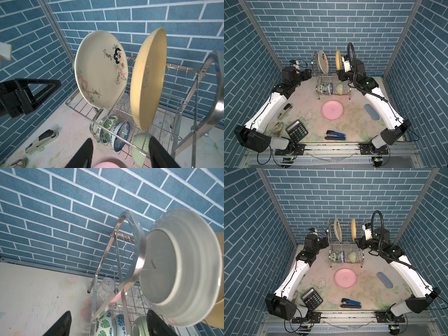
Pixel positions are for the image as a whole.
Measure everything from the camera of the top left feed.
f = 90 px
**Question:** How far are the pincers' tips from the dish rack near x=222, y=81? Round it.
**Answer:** 0.17 metres

